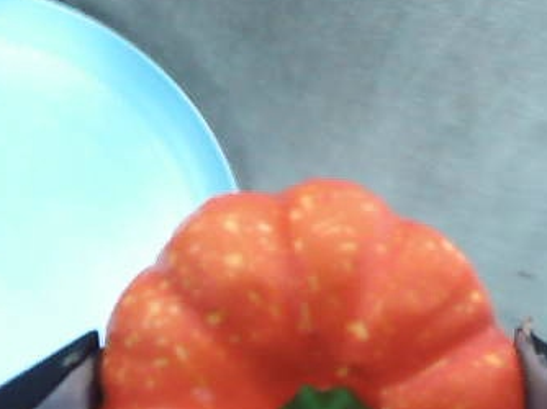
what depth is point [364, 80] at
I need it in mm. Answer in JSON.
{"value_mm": 341}
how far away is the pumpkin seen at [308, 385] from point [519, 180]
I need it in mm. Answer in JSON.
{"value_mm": 276}
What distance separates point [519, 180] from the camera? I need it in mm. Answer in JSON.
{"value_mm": 374}
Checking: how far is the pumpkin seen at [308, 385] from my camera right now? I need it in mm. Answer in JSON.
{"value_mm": 129}
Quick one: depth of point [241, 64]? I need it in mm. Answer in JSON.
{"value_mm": 320}
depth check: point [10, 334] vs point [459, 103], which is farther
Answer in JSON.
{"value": "point [459, 103]"}
